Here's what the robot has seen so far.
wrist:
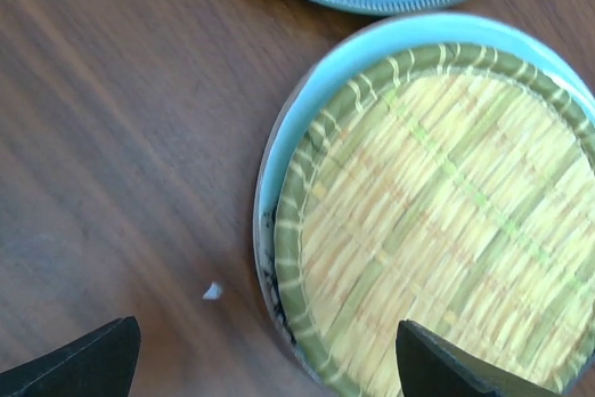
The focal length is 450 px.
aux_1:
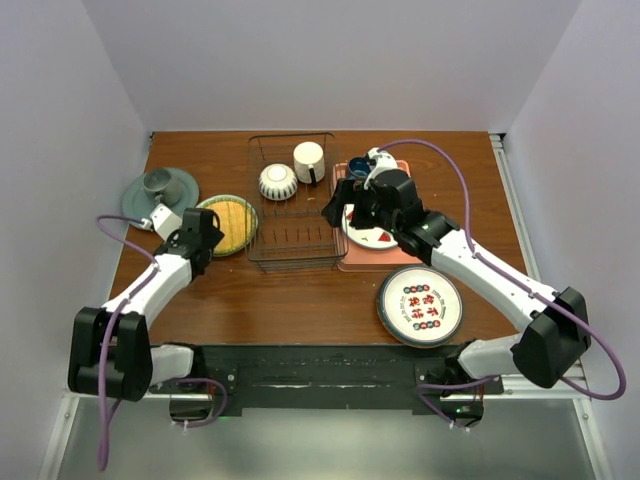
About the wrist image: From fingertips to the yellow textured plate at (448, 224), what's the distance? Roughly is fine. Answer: 11 centimetres
